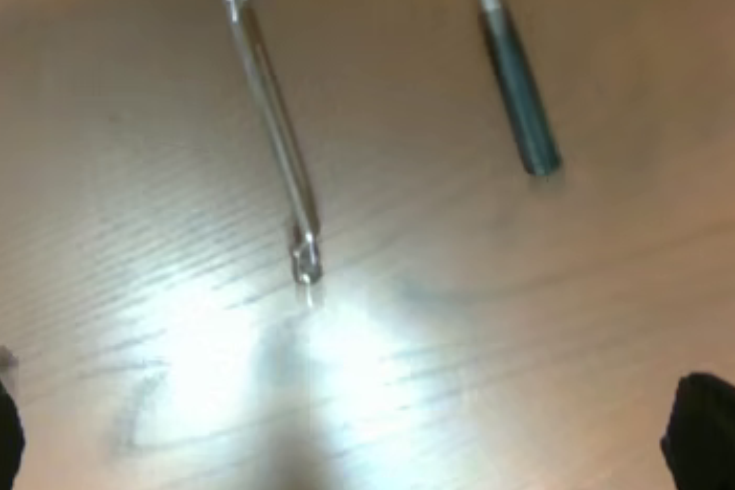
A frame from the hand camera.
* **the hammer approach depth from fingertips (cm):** 22
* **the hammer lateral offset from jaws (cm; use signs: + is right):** 9
